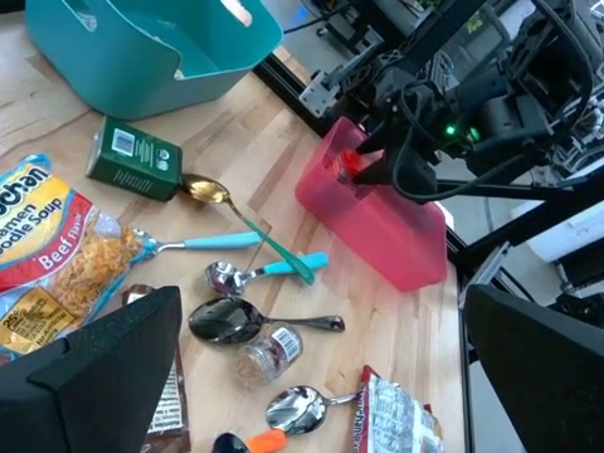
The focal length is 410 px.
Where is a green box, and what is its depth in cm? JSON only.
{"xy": [135, 161], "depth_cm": 37.9}
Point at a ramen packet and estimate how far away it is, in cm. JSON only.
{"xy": [14, 266], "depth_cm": 25.6}
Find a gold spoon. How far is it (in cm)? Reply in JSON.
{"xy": [204, 189], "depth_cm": 43.8}
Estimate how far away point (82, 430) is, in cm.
6.6
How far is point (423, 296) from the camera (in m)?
0.654
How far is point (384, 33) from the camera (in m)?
1.053
